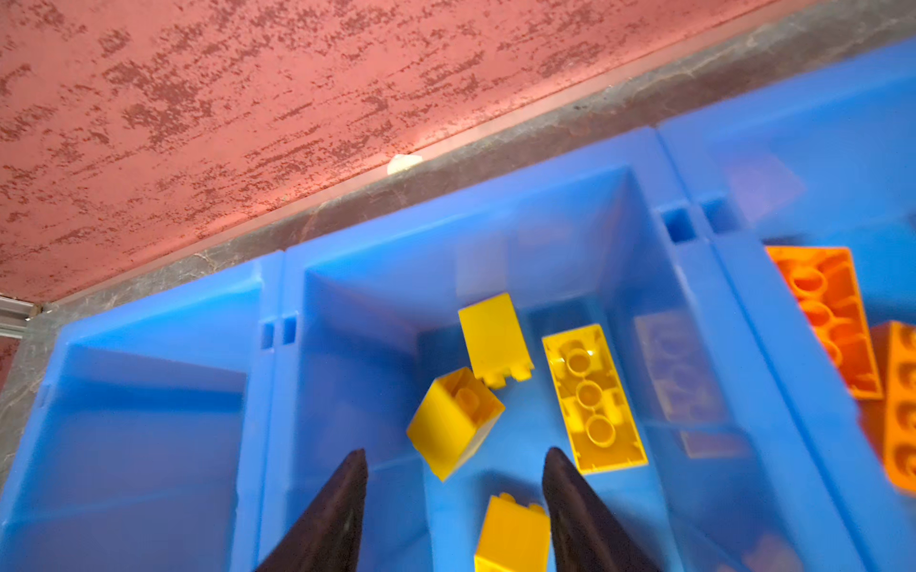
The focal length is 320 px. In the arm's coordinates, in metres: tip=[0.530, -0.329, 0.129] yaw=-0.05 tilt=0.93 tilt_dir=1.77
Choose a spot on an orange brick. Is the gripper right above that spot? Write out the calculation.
Orange brick: pixel (818, 270)
Spot straight below the gripper: (508, 453)
Error right in the picture ≈ 0.156 m
Error up in the picture ≈ 0.075 m
Picture right, in the arm's axes = (cos(yaw), sin(yaw)) = (cos(-0.05), sin(-0.05)) = (0.999, -0.050)
Picture up, in the arm's axes = (-sin(yaw), cos(yaw)) = (0.050, 0.999)
Move = error right · picture right + error up · picture up = 0.156 · (0.999, -0.050) + 0.075 · (0.050, 0.999) = (0.160, 0.067) m
New position = tip + move = (0.530, -0.329) + (0.160, 0.067) = (0.690, -0.262) m
Distance to move = √(0.160² + 0.067²) = 0.173 m
Lined up (within 0.02 m)? 0.173 ≥ 0.02, so no
